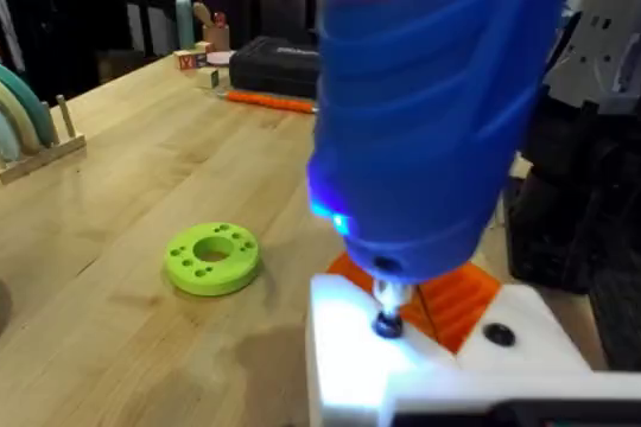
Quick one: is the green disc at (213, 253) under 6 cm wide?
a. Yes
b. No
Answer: b. No
